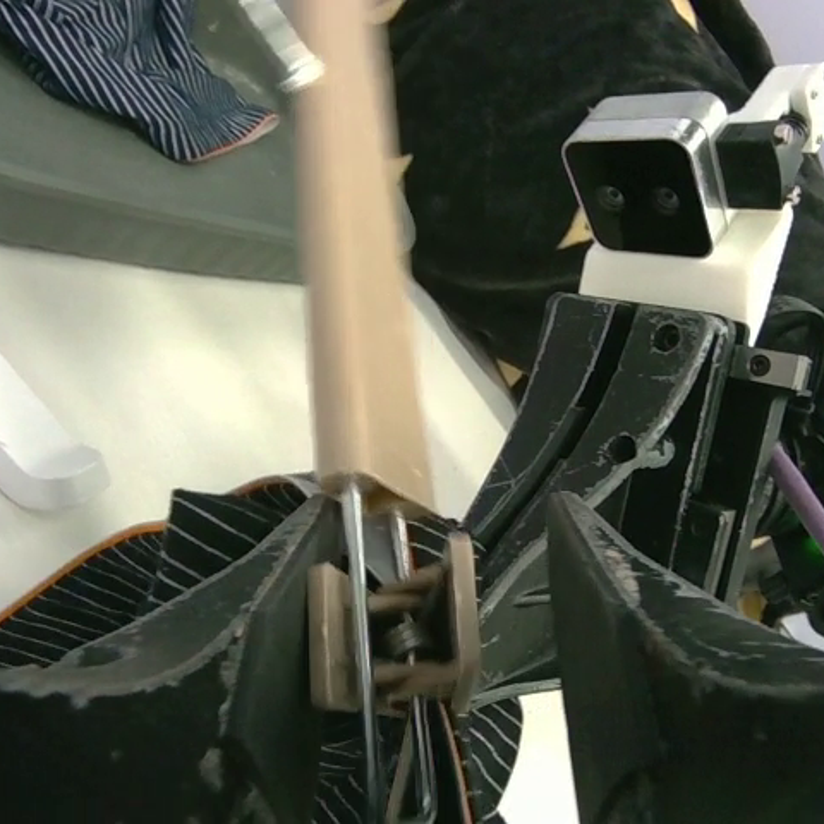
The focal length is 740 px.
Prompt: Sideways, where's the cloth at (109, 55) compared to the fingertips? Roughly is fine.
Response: 0.21m to the left

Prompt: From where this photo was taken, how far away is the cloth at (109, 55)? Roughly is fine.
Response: ~0.46m

